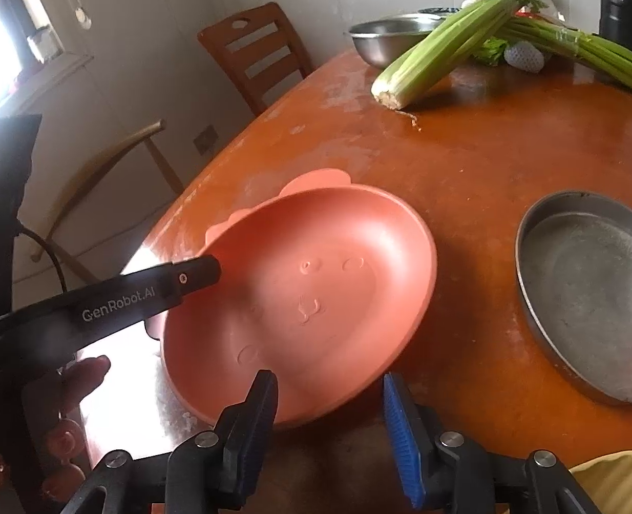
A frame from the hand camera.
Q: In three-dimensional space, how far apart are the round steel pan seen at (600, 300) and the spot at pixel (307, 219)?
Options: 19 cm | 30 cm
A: 19 cm
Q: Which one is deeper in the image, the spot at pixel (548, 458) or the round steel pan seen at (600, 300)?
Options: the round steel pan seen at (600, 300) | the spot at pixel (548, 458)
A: the round steel pan seen at (600, 300)
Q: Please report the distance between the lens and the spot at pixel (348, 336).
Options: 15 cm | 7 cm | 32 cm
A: 15 cm
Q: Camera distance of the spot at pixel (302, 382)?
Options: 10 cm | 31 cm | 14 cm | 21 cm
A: 14 cm
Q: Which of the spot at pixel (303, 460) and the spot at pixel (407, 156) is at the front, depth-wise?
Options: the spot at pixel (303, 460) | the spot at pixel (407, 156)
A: the spot at pixel (303, 460)
